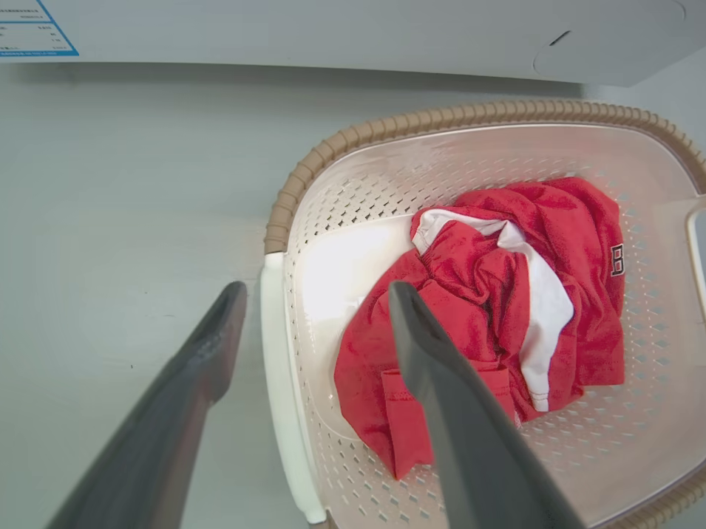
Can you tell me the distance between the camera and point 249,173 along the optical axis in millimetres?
314

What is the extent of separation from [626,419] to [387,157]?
260 millimetres

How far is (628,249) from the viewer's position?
0.282m

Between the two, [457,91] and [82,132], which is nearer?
[82,132]

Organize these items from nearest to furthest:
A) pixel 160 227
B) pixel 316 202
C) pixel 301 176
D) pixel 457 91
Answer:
pixel 301 176 → pixel 316 202 → pixel 160 227 → pixel 457 91

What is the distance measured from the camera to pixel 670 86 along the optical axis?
0.480 metres

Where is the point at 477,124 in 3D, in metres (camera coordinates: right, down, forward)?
(0.070, -0.079, 0.213)

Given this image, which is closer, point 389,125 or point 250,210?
point 389,125

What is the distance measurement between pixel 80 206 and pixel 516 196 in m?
0.340

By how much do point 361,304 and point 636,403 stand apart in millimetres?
215

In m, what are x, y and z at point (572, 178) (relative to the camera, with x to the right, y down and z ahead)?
(0.165, -0.065, 0.289)

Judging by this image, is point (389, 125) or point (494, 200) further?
point (494, 200)

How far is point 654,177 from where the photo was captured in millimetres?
254

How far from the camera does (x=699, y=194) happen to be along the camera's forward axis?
24.7cm

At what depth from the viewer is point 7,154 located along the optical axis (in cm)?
25.3

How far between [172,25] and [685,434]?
43.6 centimetres

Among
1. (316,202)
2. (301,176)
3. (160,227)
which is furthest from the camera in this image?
(160,227)

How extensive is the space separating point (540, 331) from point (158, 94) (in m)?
0.356

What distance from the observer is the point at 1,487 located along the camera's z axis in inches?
8.73

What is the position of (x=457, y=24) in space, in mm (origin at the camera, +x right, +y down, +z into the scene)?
(76, -175, 275)

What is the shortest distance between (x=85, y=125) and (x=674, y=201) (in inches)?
17.23

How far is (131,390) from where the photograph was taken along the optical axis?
25.8cm

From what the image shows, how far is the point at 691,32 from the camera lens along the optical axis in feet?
1.012
